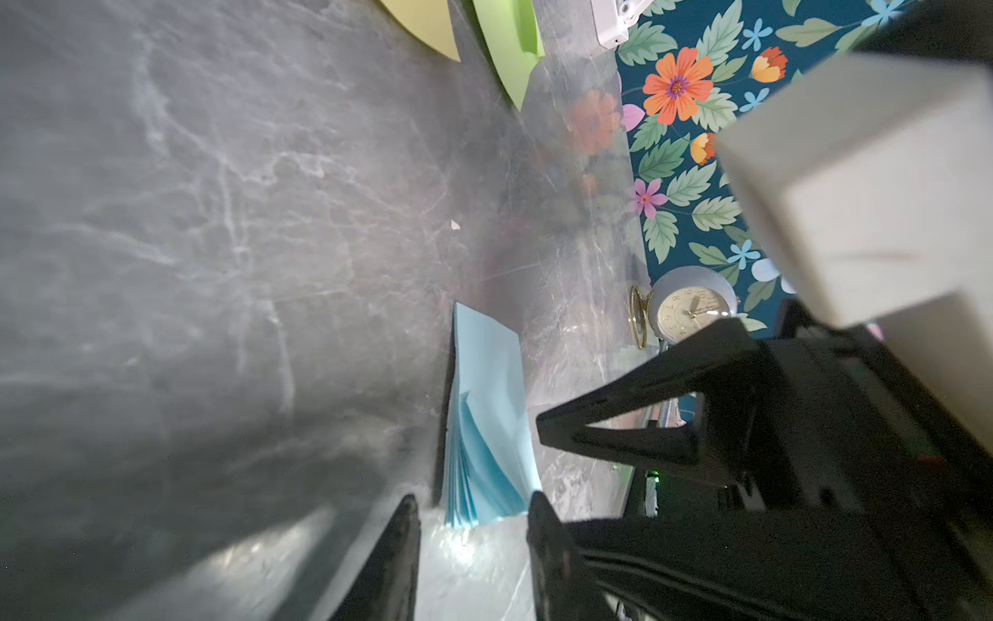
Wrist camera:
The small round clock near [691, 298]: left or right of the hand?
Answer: right
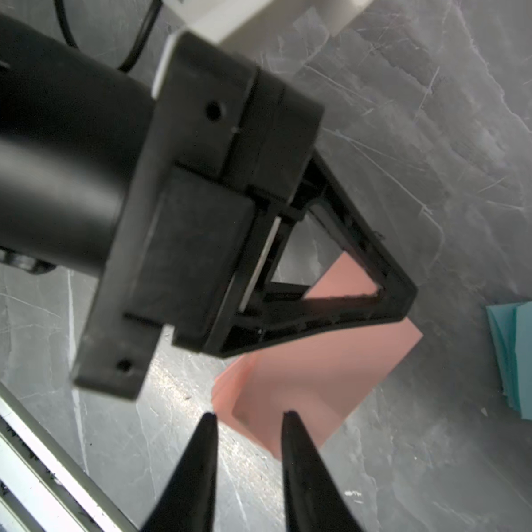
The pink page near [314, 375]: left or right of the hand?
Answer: right
